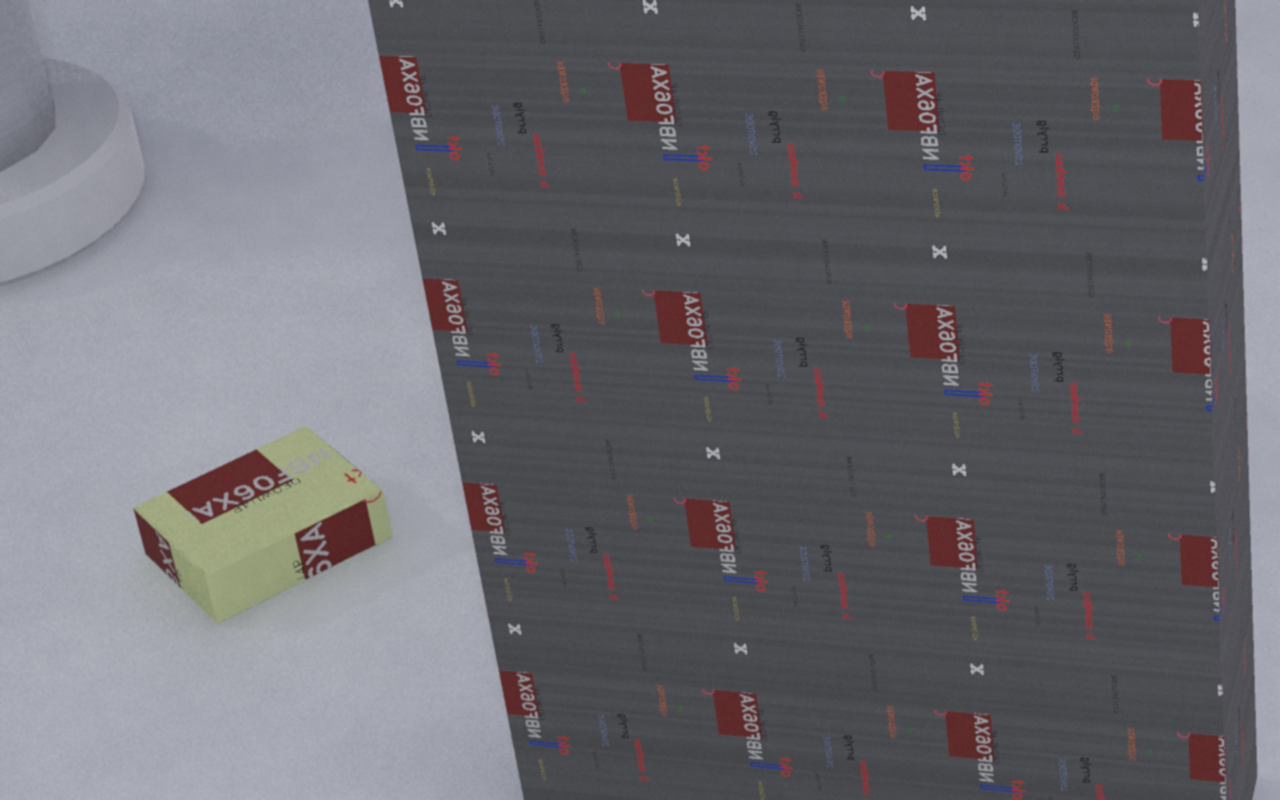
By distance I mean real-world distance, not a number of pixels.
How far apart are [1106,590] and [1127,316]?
0.09 meters

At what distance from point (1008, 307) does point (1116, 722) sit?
136 millimetres

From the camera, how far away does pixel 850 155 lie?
31.97 inches

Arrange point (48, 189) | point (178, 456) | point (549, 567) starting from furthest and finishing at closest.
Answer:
point (48, 189), point (178, 456), point (549, 567)

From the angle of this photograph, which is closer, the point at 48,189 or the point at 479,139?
the point at 479,139

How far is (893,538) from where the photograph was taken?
0.88 m

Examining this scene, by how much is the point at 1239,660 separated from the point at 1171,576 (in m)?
0.06

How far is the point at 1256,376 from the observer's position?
1.14m

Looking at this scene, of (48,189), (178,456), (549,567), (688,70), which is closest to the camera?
(688,70)

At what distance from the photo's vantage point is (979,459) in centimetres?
85.5

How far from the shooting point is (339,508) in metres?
1.10

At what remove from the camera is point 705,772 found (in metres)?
0.95

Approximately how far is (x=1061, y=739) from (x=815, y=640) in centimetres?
7.3

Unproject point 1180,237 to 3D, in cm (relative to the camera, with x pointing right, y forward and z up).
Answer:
(13.3, 79.8, 4.0)

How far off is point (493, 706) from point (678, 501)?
0.17 metres

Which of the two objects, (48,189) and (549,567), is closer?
(549,567)

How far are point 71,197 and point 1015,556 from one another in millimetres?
550

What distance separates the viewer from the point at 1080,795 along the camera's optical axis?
91.2cm

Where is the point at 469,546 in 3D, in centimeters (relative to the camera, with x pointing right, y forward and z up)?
(-5.8, 111.2, -5.0)

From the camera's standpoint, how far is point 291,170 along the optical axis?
1346mm

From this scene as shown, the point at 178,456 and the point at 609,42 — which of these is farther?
the point at 178,456

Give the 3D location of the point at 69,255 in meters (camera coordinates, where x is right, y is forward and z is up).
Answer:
(-0.229, 1.303, 0.058)

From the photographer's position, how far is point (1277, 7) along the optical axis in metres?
1.35
